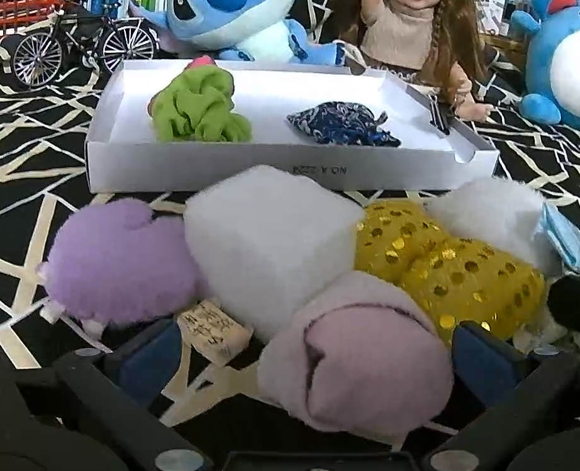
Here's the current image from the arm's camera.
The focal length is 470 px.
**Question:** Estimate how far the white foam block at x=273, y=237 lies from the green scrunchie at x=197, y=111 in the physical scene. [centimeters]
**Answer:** The green scrunchie at x=197, y=111 and the white foam block at x=273, y=237 sit about 16.2 centimetres from each other.

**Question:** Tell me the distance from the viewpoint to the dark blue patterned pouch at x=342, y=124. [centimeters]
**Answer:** The dark blue patterned pouch at x=342, y=124 sits 35.5 centimetres from the camera.

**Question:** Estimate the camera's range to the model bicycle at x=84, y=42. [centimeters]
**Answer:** From where the picture was taken, the model bicycle at x=84, y=42 is about 47.8 centimetres away.

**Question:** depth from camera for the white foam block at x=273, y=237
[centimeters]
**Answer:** The estimated depth of the white foam block at x=273, y=237 from the camera is 17.5 centimetres.

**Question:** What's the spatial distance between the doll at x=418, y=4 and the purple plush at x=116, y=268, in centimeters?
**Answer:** The direct distance between the doll at x=418, y=4 and the purple plush at x=116, y=268 works out to 46.4 centimetres.

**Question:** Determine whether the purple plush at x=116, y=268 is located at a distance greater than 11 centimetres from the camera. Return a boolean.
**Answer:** true

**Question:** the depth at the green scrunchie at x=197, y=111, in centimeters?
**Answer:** Looking through the camera, the green scrunchie at x=197, y=111 is about 30.2 centimetres away.

